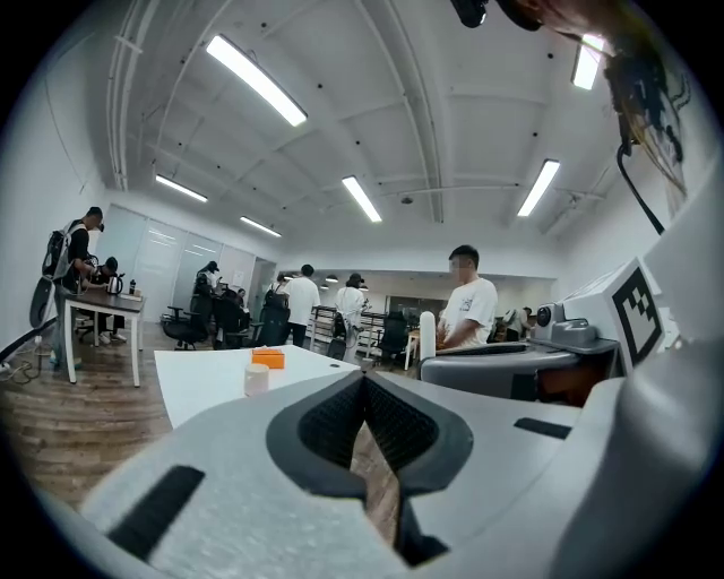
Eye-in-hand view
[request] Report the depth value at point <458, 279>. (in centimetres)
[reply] about 112.3 cm
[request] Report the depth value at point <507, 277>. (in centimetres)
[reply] about 315.3 cm
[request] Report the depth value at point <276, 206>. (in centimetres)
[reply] about 440.5 cm
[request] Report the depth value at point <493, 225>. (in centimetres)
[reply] about 325.5 cm
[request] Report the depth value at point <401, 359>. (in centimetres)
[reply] about 357.3 cm
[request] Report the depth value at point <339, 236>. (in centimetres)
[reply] about 486.8 cm
